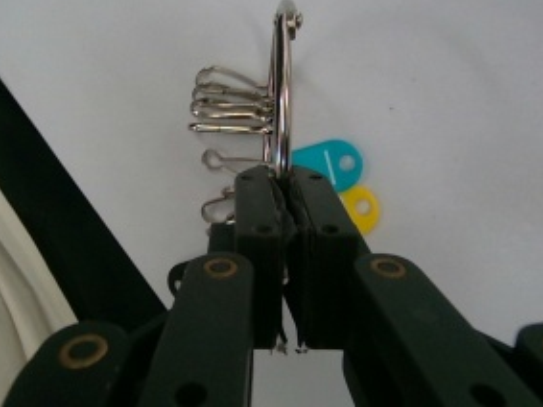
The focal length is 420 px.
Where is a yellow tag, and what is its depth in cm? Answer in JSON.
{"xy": [361, 206], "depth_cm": 17.2}
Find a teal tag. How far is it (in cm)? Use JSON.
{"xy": [329, 162], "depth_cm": 17.1}
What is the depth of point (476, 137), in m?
0.157
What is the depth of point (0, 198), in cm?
31.8
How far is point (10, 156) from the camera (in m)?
0.318
